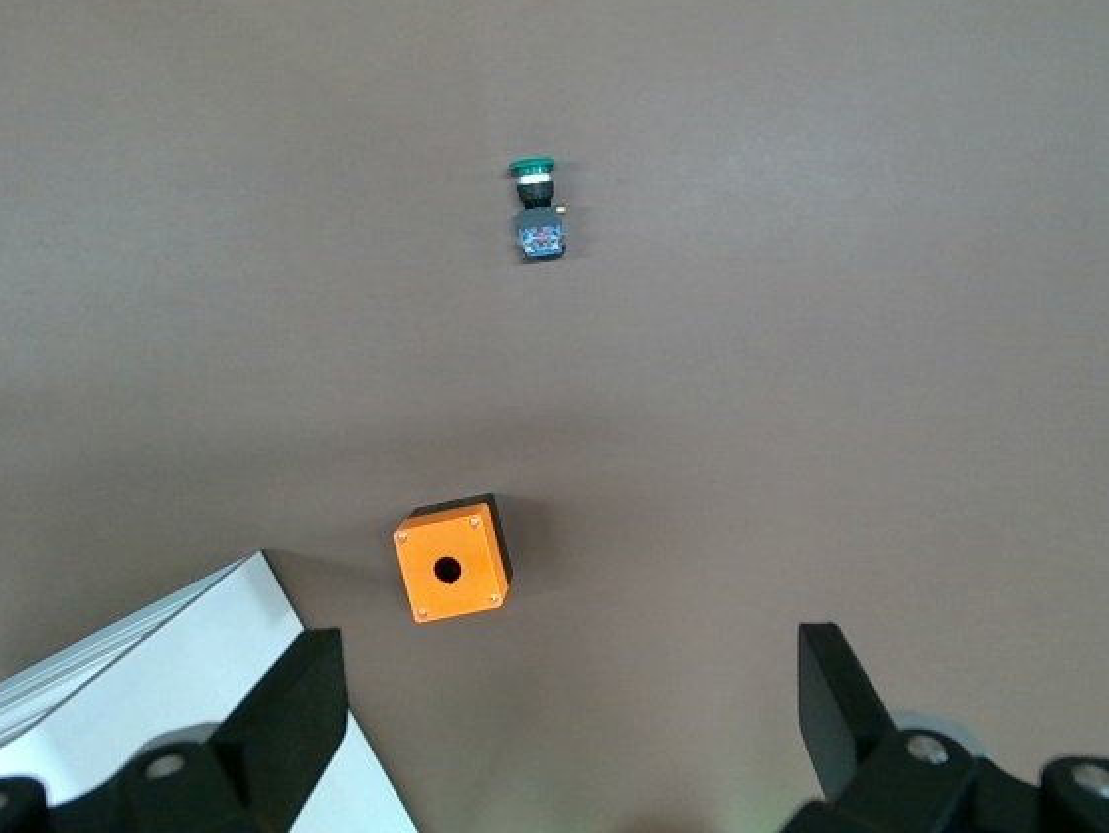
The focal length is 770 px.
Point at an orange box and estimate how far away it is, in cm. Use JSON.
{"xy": [452, 553], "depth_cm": 60.0}
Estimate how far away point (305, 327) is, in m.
0.644
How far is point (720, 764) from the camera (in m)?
0.682
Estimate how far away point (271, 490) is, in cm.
65.9
